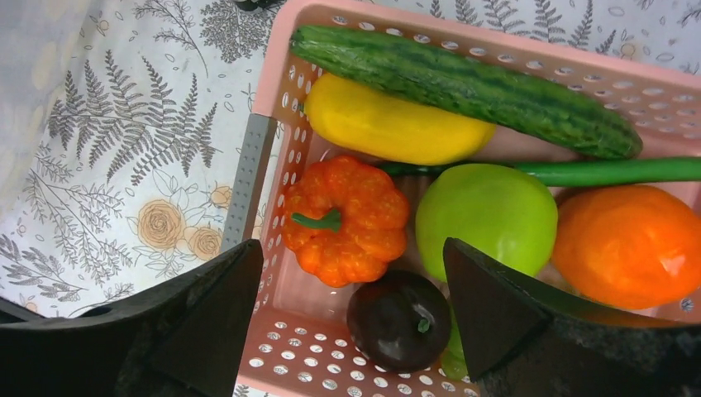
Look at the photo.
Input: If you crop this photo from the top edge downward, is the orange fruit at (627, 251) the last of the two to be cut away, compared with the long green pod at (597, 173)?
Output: Yes.
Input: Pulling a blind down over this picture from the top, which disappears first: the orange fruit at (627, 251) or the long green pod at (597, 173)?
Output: The long green pod.
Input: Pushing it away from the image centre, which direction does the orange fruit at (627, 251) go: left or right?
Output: Right.
